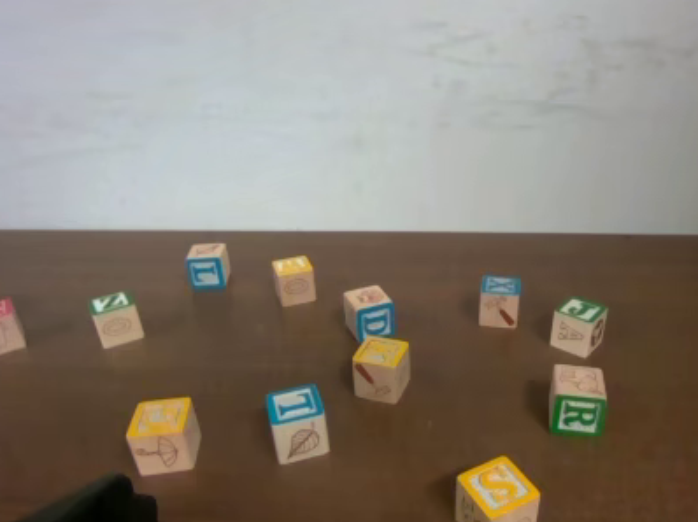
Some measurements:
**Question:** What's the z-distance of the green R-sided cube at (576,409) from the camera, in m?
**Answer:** 0.337 meters

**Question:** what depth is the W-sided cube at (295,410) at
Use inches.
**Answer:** 12.6 inches

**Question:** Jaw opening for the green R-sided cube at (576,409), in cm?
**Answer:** 3.1 centimeters

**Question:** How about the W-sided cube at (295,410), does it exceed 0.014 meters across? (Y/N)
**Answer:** Y

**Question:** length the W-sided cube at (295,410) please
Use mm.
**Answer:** 41 millimeters

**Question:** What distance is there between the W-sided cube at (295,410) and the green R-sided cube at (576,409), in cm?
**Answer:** 16.3 centimeters

